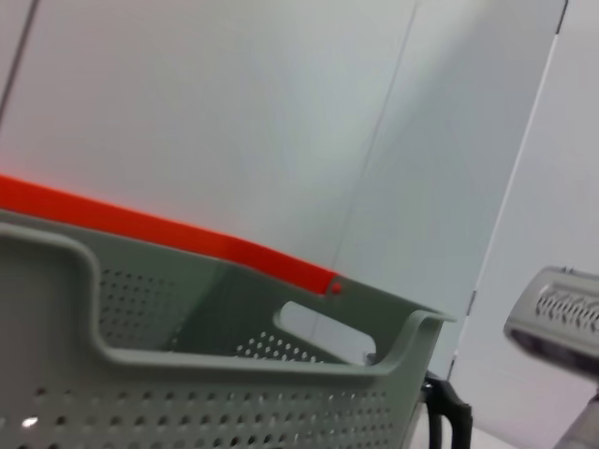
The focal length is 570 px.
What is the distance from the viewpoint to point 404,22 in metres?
0.66

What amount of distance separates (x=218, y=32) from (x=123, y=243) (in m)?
0.20

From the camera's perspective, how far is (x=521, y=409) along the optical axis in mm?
880

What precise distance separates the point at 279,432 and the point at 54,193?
0.26 m

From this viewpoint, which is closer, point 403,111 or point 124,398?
point 124,398

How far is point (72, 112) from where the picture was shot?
42.9 centimetres

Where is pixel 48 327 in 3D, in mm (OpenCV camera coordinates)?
(-80, 33, 188)

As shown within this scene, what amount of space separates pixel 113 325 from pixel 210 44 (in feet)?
0.83

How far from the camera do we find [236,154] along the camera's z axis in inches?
21.36

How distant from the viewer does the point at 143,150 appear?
47.6 cm

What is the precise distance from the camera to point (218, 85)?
1.672 ft

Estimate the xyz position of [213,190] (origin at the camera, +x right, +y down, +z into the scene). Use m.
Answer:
(-0.075, -0.036, 0.536)

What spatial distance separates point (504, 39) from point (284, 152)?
43.6 centimetres

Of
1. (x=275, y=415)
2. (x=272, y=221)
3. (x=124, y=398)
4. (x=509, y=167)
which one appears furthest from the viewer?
(x=509, y=167)

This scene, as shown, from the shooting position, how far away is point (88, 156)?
44.6 centimetres

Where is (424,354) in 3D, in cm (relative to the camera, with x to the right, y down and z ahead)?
(8.3, 8.0, 36.2)

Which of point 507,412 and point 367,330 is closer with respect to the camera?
point 367,330

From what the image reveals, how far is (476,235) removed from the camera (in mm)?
910

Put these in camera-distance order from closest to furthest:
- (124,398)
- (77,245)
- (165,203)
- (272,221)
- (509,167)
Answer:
(77,245) < (124,398) < (165,203) < (272,221) < (509,167)

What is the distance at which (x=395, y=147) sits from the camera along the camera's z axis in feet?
2.33

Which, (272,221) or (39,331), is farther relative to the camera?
(272,221)

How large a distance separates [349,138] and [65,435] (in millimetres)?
498

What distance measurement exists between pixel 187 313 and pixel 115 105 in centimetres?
19.5
